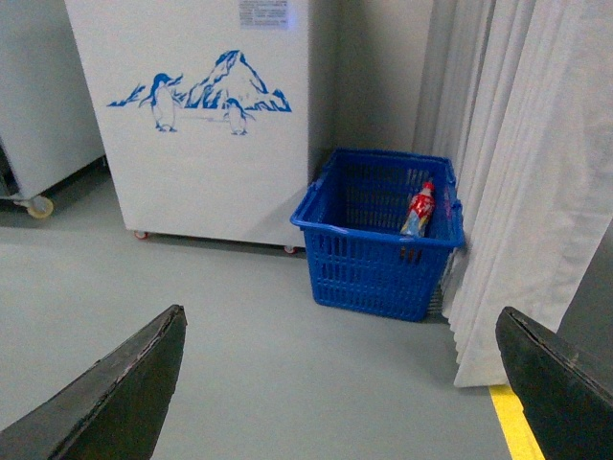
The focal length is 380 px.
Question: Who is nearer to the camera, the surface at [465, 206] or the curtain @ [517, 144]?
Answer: curtain @ [517, 144]

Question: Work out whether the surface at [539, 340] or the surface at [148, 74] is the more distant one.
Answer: surface at [148, 74]

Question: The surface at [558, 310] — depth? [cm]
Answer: 54.1

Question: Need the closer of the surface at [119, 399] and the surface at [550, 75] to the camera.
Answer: surface at [119, 399]

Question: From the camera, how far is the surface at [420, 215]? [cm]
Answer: 87.6

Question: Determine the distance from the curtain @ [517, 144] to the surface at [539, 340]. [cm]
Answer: 48.7

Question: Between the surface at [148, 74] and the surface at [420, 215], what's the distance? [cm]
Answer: 66.2

